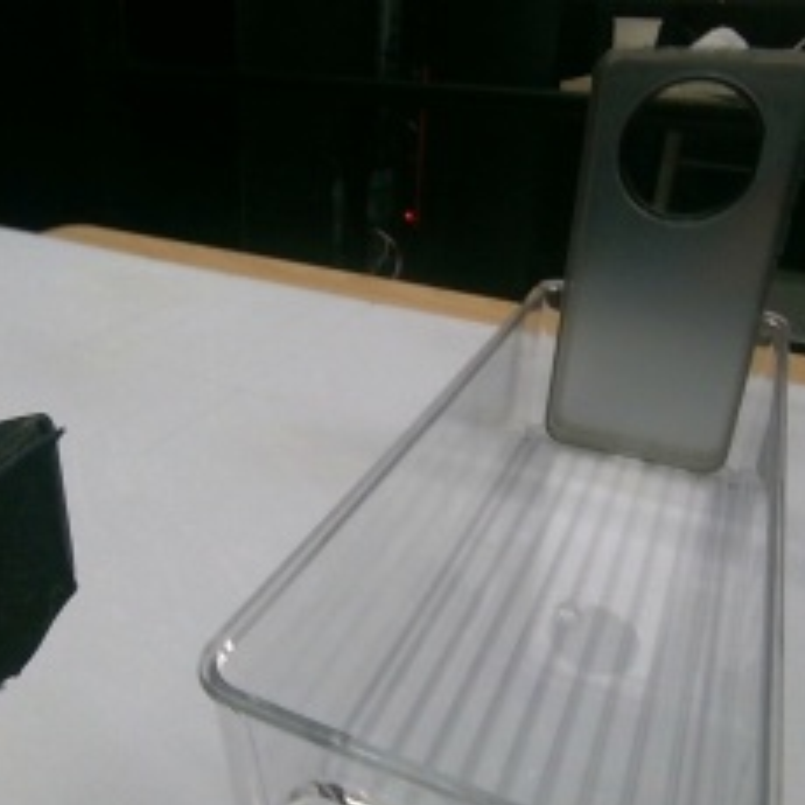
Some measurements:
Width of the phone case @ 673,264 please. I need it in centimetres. 7.8 cm.
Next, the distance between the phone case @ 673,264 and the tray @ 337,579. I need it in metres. 0.203 m.
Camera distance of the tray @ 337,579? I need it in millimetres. 193 mm.
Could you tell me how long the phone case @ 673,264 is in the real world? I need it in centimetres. 16.8 cm.
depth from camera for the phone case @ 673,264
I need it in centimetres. 30.9 cm.
